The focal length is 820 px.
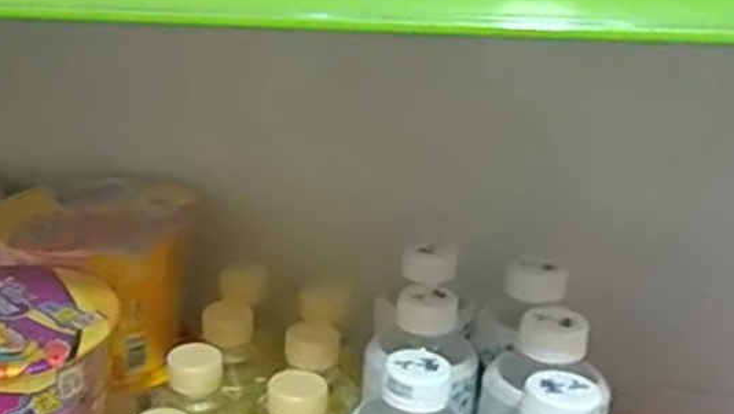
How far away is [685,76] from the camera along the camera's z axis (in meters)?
0.71

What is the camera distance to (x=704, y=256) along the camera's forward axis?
713mm

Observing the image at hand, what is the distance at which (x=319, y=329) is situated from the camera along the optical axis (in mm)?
505

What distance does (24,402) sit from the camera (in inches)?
14.68

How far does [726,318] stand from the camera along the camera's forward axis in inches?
27.44

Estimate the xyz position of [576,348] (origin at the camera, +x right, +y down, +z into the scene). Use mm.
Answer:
(96, 70, 429)

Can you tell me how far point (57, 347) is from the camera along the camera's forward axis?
382 mm

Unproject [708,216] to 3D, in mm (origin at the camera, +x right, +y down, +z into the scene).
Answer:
(247, 12, 710)

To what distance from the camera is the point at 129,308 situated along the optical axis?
0.52 metres

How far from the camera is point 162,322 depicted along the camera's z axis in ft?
1.79

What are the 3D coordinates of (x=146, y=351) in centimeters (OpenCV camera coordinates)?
(-15.1, 9.9, 54.1)

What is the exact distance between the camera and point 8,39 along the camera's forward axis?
0.75 metres
